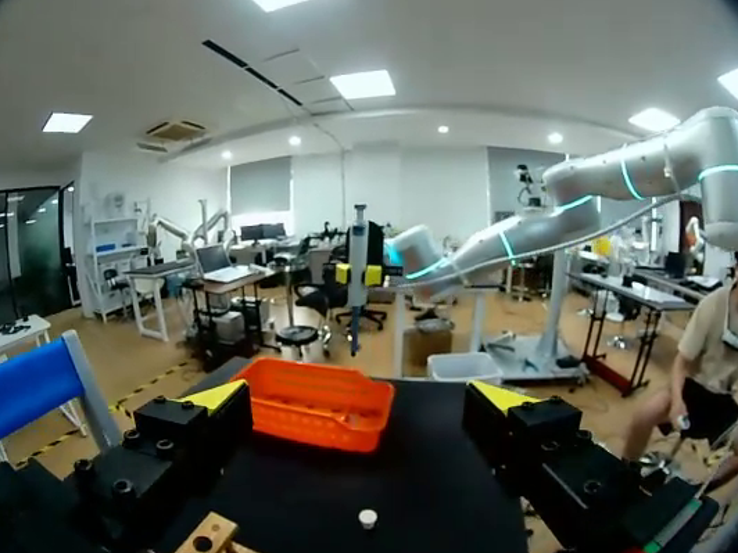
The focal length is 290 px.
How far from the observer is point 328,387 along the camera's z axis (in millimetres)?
563

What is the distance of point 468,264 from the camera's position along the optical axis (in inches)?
24.15

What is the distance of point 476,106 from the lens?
308.0 centimetres

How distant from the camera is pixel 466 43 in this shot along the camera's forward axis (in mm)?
1741

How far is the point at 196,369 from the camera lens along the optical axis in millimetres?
2048

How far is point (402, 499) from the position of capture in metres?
0.33

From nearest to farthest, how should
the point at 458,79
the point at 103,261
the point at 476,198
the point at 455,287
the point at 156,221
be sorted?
the point at 455,287, the point at 156,221, the point at 458,79, the point at 103,261, the point at 476,198

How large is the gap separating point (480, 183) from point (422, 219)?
4.147ft

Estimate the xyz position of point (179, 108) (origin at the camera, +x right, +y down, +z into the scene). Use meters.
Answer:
(-2.172, -1.967, 2.483)

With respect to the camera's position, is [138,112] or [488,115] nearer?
[138,112]

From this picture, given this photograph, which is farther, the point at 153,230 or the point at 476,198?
the point at 476,198

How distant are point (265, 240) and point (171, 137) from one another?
2.81 meters

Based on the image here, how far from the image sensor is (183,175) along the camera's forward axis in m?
4.66

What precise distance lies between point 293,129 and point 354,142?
131.3cm

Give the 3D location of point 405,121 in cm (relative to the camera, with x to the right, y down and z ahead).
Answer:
(53.0, -215.7, 367.5)

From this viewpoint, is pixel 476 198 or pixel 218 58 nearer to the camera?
pixel 218 58

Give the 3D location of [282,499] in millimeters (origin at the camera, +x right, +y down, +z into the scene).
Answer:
(-119, 320, 318)

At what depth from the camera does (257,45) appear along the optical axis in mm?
1665

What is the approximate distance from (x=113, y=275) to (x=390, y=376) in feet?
12.93

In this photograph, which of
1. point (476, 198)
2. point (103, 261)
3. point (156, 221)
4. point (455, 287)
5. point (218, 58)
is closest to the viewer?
point (455, 287)

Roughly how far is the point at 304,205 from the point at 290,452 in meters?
5.51

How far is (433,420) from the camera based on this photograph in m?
0.51

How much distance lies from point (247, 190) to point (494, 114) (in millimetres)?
4964
